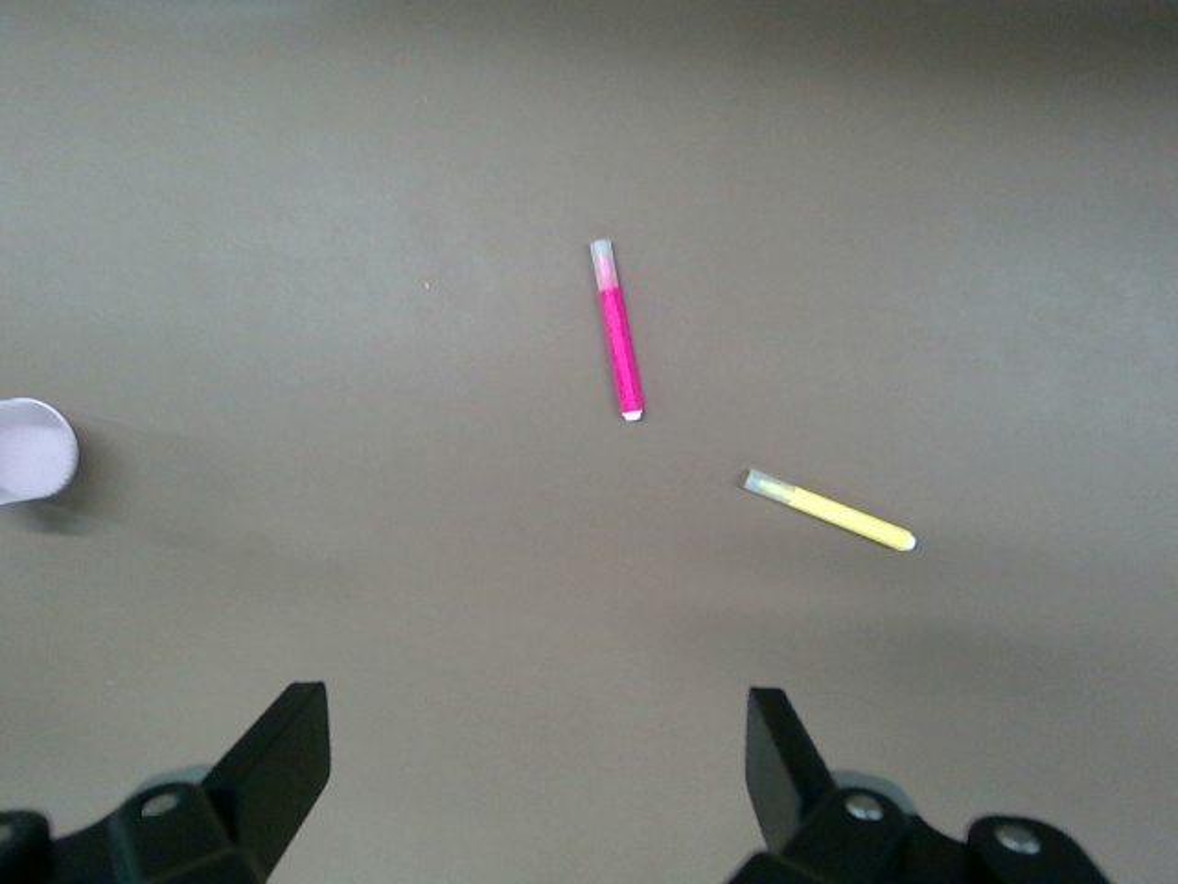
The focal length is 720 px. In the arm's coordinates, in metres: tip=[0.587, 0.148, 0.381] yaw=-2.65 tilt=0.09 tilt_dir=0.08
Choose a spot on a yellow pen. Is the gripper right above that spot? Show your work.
Yellow pen: pixel (759, 483)
Spot straight below the gripper: (618, 483)
Offset right in the image ≈ 0.105 m
Offset up in the image ≈ 0.001 m
Image right, in the arm's axes = (cos(yaw), sin(yaw)) = (cos(-2.65), sin(-2.65)) = (-0.882, -0.472)
Image up, in the arm's axes = (-sin(yaw), cos(yaw)) = (0.472, -0.882)
Move = offset right × image right + offset up × image up = 0.105 × (-0.882, -0.472) + 0.001 × (0.472, -0.882) = (-0.092, -0.050) m
Target = tip + move = (0.587, 0.148) + (-0.092, -0.050) = (0.495, 0.098) m
Distance to move = √((-0.092)² + (-0.050)²) = 0.105 m
Lined up (within 0.02 m)? 0.105 ≥ 0.02, so no
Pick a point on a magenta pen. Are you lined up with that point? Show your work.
Magenta pen: pixel (619, 341)
Spot straight below the gripper: (618, 483)
Offset right in the image ≈ 0.002 m
Offset up in the image ≈ 0.107 m
Image right, in the arm's axes = (cos(yaw), sin(yaw)) = (cos(-2.65), sin(-2.65)) = (-0.882, -0.472)
Image up, in the arm's axes = (-sin(yaw), cos(yaw)) = (0.472, -0.882)
Move = offset right × image right + offset up × image up = 0.002 × (-0.882, -0.472) + 0.107 × (0.472, -0.882) = (0.049, -0.095) m
Target = tip + move = (0.587, 0.148) + (0.049, -0.095) = (0.636, 0.053) m
Distance to move = √(0.049² + (-0.095)²) = 0.107 m
Lined up (within 0.02 m)? 0.107 ≥ 0.02, so no
